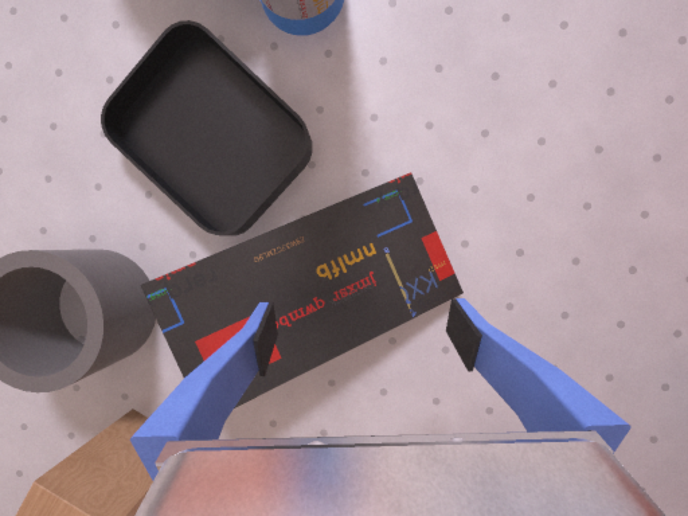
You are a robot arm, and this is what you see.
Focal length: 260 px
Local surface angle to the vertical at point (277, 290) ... 79 degrees
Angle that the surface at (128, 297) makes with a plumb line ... 0 degrees
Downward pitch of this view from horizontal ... 87 degrees
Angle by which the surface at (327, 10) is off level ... 89 degrees
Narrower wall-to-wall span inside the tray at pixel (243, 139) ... 0.108 meters
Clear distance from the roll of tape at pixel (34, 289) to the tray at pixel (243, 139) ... 0.067 meters
